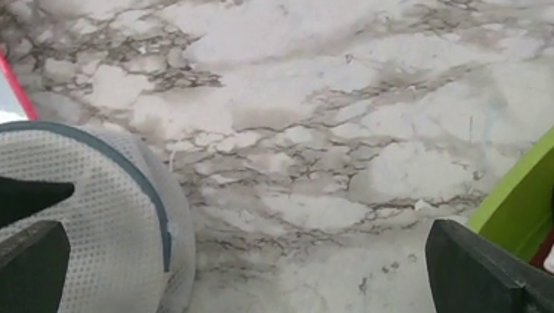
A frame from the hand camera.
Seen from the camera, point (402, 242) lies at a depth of 42cm.
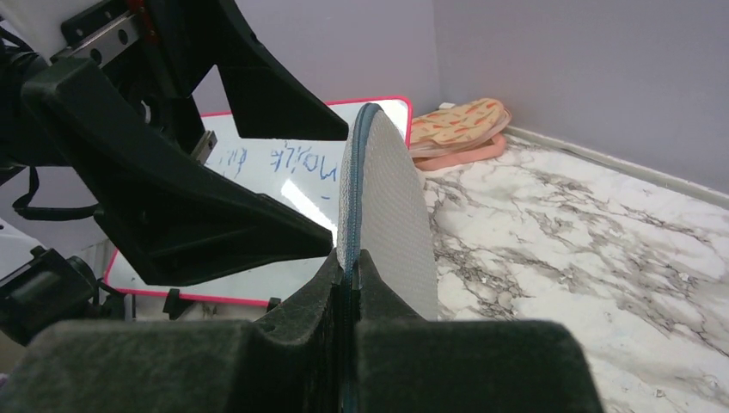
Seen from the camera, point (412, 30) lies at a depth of 82cm.
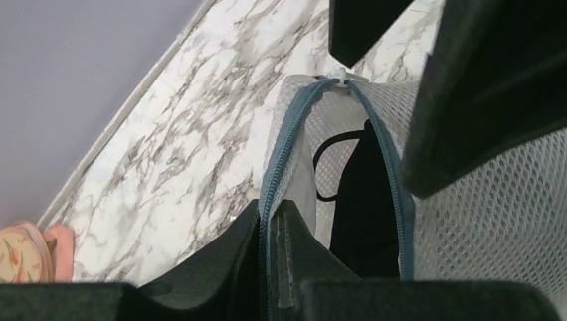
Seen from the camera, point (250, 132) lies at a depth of 50cm.
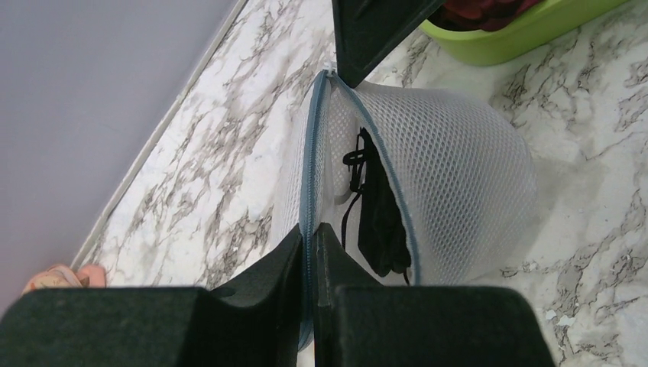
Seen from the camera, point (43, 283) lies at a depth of 57cm.
